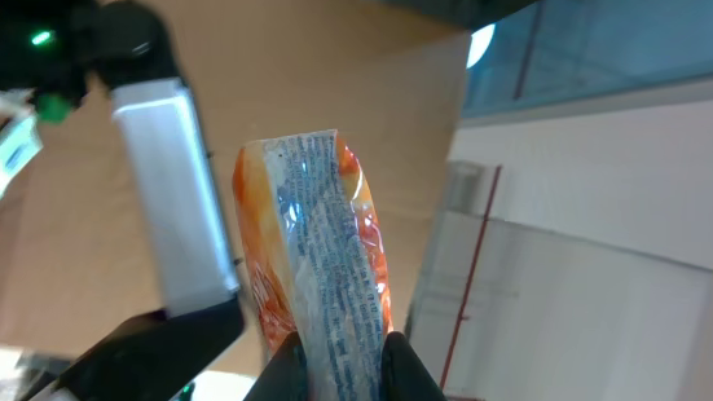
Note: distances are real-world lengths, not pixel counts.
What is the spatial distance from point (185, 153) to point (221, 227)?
0.063 meters

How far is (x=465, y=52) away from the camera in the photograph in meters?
0.783

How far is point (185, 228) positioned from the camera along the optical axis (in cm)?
31.2

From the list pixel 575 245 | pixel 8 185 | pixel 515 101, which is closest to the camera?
pixel 8 185

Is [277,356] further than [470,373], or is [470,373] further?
[470,373]

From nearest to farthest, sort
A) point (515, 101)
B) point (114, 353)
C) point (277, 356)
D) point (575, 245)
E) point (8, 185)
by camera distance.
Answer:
point (277, 356)
point (114, 353)
point (8, 185)
point (515, 101)
point (575, 245)

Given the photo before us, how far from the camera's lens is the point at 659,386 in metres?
1.368

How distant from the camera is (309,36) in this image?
28.58 inches

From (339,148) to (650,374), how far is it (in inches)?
68.04

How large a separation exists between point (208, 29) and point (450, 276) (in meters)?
1.711

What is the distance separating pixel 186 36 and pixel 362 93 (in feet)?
1.020

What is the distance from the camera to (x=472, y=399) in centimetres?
211.4

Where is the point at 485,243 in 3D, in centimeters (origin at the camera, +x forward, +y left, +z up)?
(210.9, -63.9, -21.5)

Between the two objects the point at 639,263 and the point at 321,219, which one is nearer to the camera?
the point at 321,219

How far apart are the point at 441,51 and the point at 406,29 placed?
0.075 metres

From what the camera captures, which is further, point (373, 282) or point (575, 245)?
point (575, 245)

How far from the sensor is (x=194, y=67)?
0.696 m

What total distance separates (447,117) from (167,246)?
59.1cm

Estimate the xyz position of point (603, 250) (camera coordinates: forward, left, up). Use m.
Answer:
(1.702, -0.983, -0.199)

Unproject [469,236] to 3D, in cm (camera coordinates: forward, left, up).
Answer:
(211.5, -55.8, -17.8)

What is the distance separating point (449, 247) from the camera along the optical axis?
6.906 ft

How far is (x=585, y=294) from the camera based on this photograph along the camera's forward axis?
68.35 inches

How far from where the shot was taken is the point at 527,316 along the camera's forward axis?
2.030 meters
